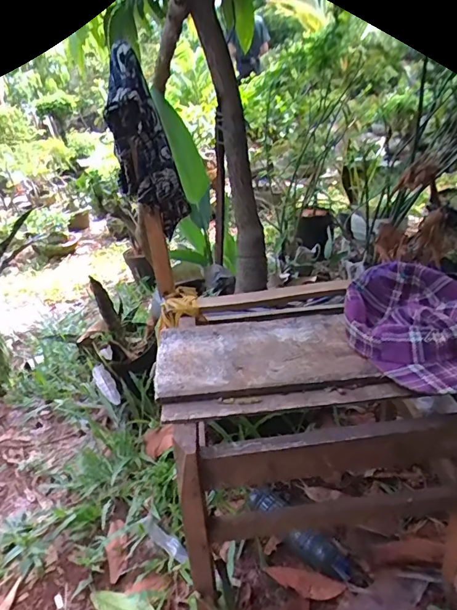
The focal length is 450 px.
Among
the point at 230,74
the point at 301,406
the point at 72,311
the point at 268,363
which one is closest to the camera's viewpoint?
the point at 301,406

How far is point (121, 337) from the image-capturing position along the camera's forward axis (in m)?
1.24

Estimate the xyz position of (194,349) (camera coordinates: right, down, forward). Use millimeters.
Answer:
(-51, 68, 692)

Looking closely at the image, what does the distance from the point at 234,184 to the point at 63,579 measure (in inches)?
35.94

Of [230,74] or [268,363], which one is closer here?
[268,363]

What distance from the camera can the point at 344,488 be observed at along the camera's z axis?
3.129 feet

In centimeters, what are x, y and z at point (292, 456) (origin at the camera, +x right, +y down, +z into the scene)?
(8.3, 19.7, 58.4)

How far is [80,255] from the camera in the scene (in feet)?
9.18

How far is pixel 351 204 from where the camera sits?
248.8cm

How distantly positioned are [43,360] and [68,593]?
2.564 feet

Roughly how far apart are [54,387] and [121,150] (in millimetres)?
904

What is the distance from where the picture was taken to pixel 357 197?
7.850 feet

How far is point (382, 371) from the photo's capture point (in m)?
0.61

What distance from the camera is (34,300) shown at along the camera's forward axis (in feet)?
7.03

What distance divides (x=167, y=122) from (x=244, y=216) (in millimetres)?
345

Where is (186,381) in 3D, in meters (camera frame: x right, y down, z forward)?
(-0.058, 0.106, 0.625)

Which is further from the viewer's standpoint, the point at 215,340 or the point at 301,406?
the point at 215,340

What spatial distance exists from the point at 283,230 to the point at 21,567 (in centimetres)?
154.1

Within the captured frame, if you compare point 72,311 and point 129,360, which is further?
point 72,311

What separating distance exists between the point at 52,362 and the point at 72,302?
0.69 meters

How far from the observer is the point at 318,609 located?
2.579 ft

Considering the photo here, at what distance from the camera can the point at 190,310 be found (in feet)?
2.63

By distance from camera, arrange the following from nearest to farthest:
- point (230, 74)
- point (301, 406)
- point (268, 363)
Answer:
1. point (301, 406)
2. point (268, 363)
3. point (230, 74)
